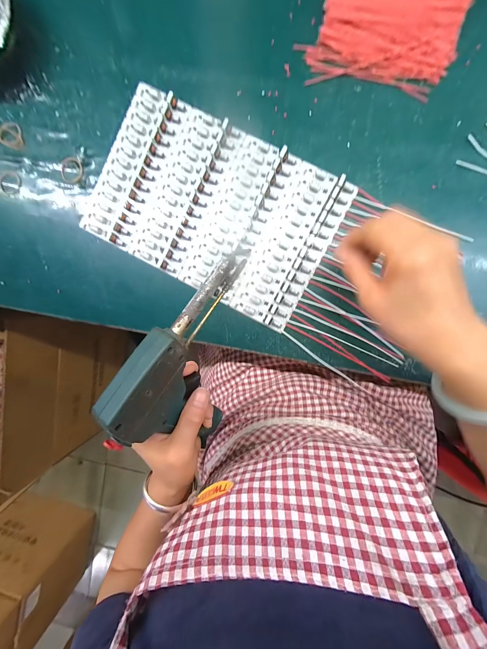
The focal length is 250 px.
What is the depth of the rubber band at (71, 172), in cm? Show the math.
Opposite edges: (72, 156), (72, 185)
Physical size ≈ 3.7 cm
Size in the image = 185 - 156 = 29 px
Depth = focal length × physical size / size in the image = 250 × 3.7 / 29 = 31.9 cm
